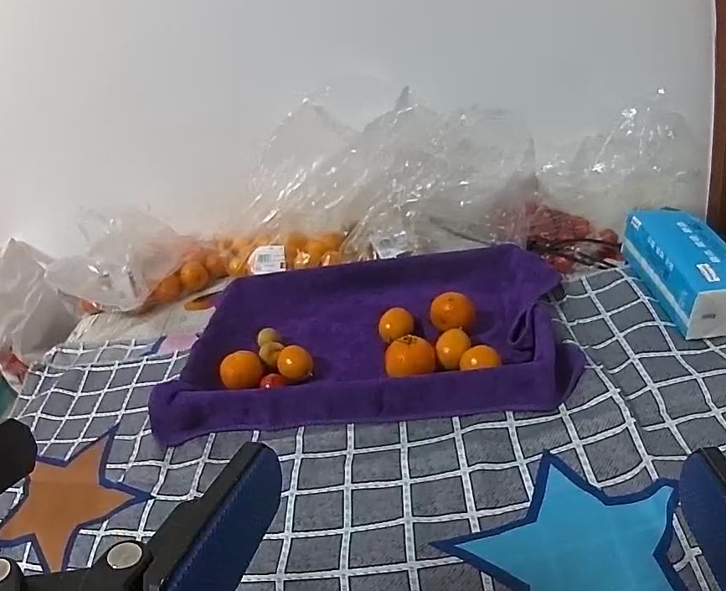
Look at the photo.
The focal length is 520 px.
What's the spatial distance between the spot at (139, 235) and the spot at (351, 89) (mm)? Digits only.
=> 326
Estimate the distance from the camera to the spot at (590, 447). Answer in mm. Digits only.
=> 326
How far into the scene is the spot at (522, 15), counting from the camera (mm)? Digits only.
=> 569
How far away from the viewer does the spot at (351, 89) sit (mm)? Digits only.
=> 643
Depth reading at the spot at (139, 235) (mm)? Digits only.
=> 598
